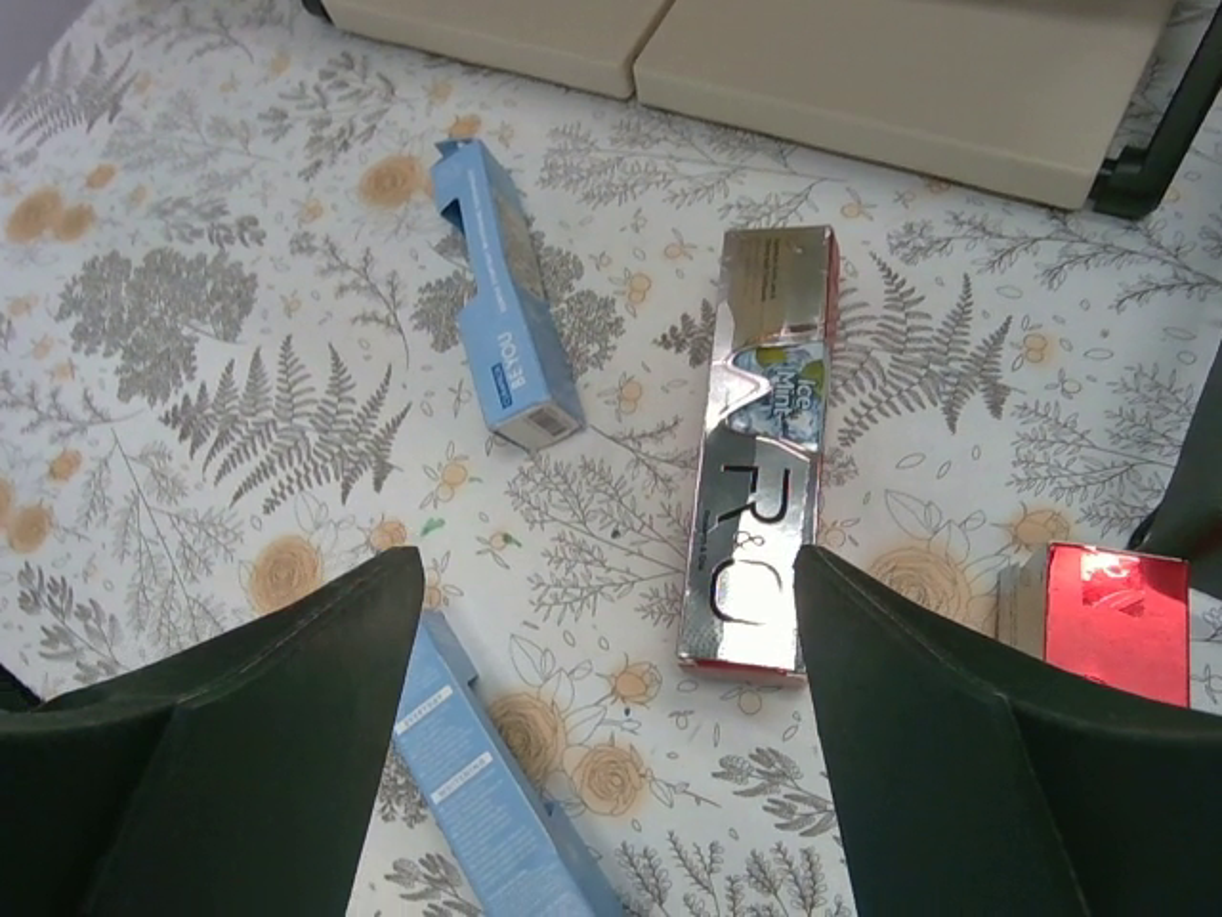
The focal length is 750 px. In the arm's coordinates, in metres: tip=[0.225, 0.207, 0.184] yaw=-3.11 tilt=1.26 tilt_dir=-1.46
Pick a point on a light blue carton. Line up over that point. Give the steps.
Light blue carton: at (527, 868)
Spot straight below the gripper: (698, 653)
Gap right in the picture ≈ -0.064 m
Gap up in the picture ≈ -0.071 m
Picture right, in the arm's axes = (cos(yaw), sin(yaw)) = (cos(-3.11), sin(-3.11)) = (-1.000, -0.032)
Picture up, in the arm's axes = (-sin(yaw), cos(yaw)) = (0.032, -1.000)
Move = gap right × picture right + gap up × picture up = -0.064 × (-1.000, -0.032) + (-0.071) × (0.032, -1.000) = (0.062, 0.073) m
New position = tip + move = (0.225, 0.207) + (0.062, 0.073) = (0.287, 0.280) m
Length of the move = √(0.062² + 0.073²) = 0.096 m
Lined up before moving (within 0.02 m)? 0.096 ≥ 0.02, so no
